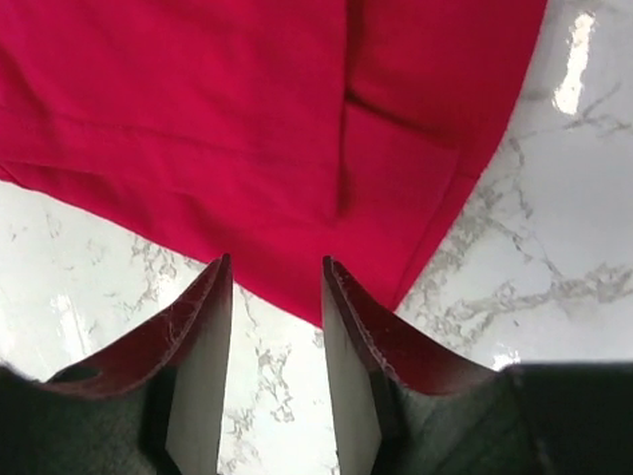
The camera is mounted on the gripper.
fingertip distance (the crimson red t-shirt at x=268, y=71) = 6.2 centimeters
